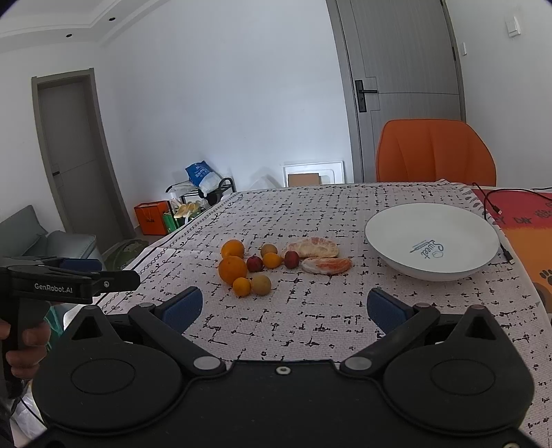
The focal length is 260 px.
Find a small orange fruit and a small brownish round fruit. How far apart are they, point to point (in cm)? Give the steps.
Small orange fruit: pixel (233, 268), depth ~ 34.5 cm
Small brownish round fruit: pixel (261, 285), depth ~ 32.0 cm
Offset across the image ~ 4.5 cm
Depth offset = 34.5 - 32.0 = 2.5 cm
Distance = sqrt(offset across the image**2 + depth offset**2) = sqrt(4.5**2 + 2.5**2) = 5.1 cm
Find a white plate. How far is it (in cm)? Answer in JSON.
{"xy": [428, 241], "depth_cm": 35.5}
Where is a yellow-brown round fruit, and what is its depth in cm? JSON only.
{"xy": [269, 247], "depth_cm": 39.8}
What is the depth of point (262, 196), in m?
0.703
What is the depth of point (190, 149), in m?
2.158
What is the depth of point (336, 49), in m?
1.456
